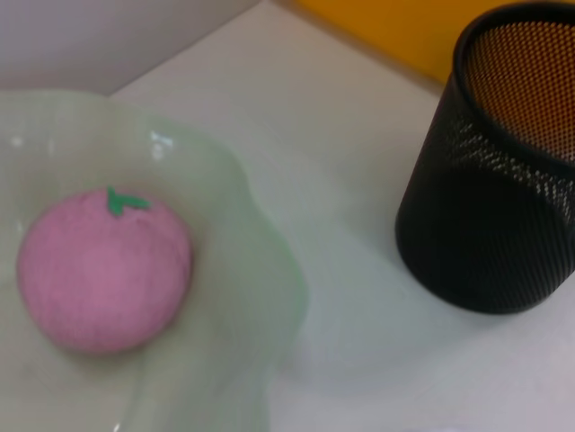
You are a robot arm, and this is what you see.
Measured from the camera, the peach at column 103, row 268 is 7.5 in away.
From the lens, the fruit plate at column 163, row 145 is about 9.3 in away.
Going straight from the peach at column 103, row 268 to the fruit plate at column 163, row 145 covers 2.7 in.
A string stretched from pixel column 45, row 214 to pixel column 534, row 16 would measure 7.8 in.
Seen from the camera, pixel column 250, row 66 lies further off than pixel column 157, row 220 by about 4.8 in.
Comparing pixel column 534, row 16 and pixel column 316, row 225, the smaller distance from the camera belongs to pixel column 534, row 16.
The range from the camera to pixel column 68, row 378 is 8.8 in.
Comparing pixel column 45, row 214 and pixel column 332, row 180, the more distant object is pixel column 332, row 180.
